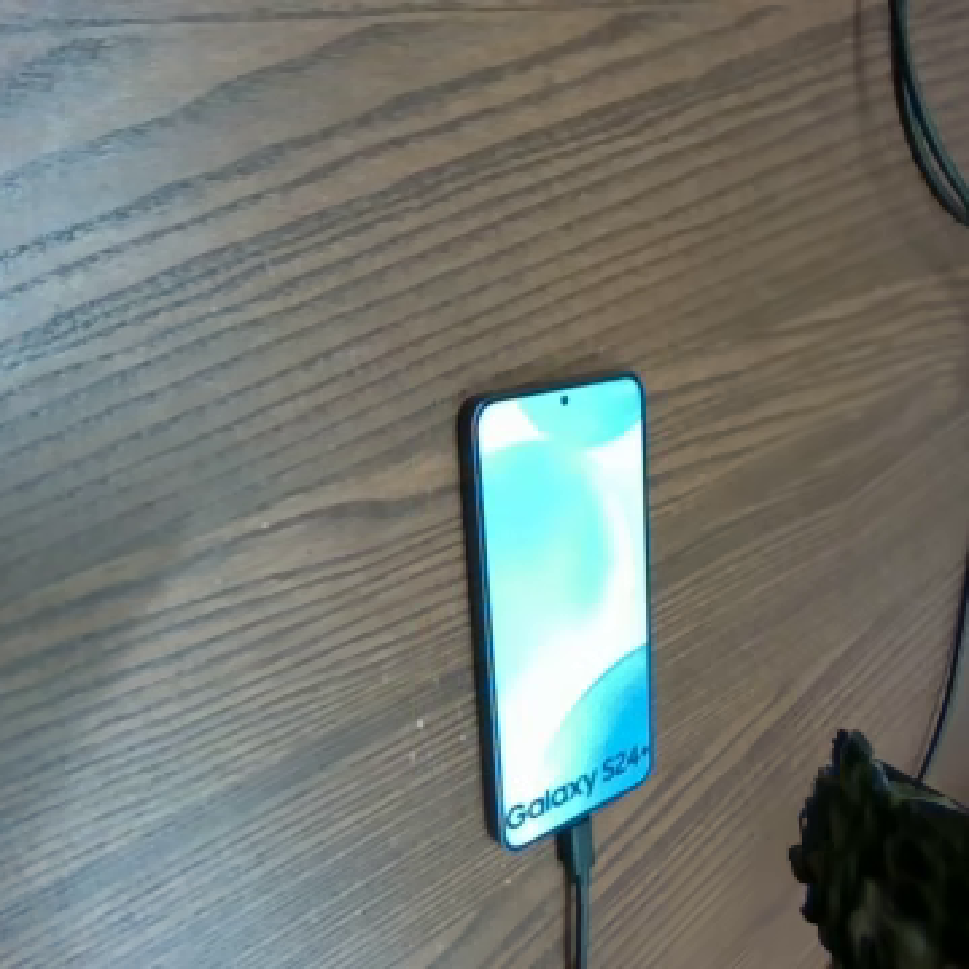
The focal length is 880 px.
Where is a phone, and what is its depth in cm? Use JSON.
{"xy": [555, 440], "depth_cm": 28.3}
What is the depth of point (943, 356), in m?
0.439
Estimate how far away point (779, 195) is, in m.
0.346
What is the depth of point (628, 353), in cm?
30.9
